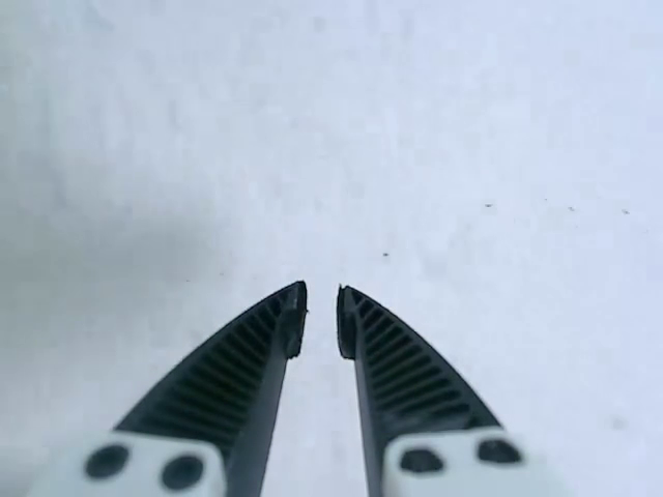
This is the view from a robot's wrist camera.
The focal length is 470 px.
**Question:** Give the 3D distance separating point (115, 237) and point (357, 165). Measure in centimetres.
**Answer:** 10.5

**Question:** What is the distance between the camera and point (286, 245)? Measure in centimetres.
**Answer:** 20.0

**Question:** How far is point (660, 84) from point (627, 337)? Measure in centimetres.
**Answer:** 13.3

